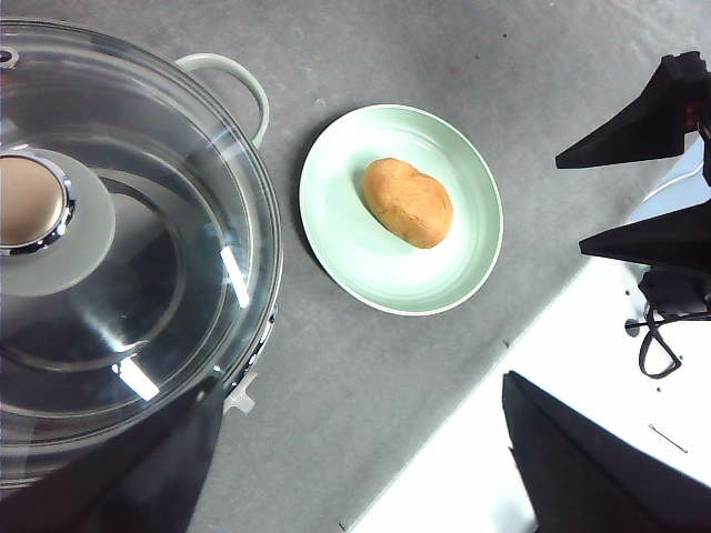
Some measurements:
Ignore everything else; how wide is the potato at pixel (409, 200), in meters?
0.061 meters, roughly.

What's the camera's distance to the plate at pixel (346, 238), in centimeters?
The plate at pixel (346, 238) sits about 46.5 centimeters away.

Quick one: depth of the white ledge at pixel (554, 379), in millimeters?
Around 505 millimeters.

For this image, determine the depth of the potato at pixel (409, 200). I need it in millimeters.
The potato at pixel (409, 200) sits about 441 millimeters away.

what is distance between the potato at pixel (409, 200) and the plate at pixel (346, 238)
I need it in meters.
Estimated: 0.069 meters.

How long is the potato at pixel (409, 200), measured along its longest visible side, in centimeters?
It comes to about 9.5 centimeters.

